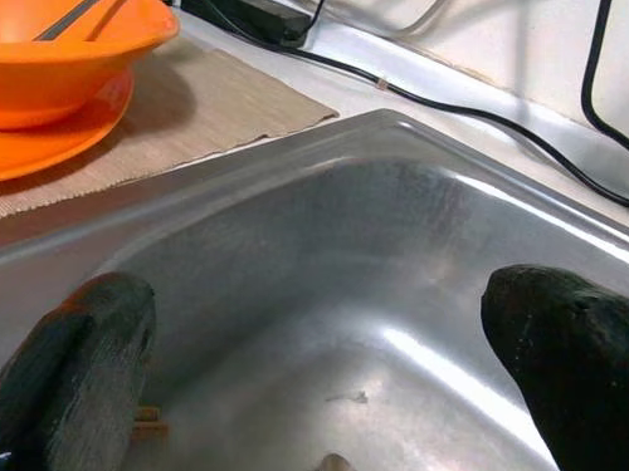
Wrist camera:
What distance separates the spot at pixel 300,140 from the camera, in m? Approx. 0.362 metres
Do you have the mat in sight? Yes
